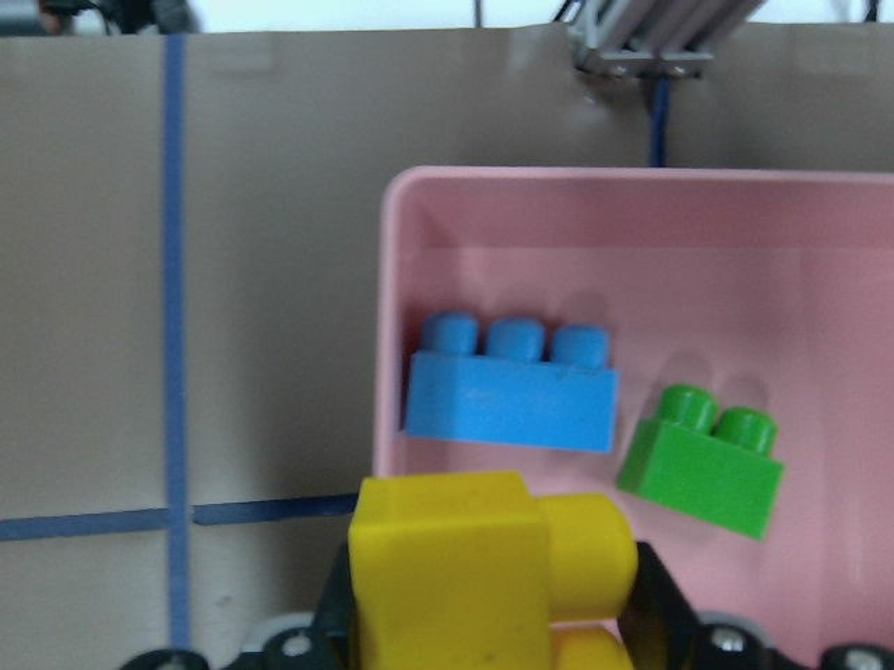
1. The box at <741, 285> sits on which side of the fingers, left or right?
right
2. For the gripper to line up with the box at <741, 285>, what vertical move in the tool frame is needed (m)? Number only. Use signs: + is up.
0.064
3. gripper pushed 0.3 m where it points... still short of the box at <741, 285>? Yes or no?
no
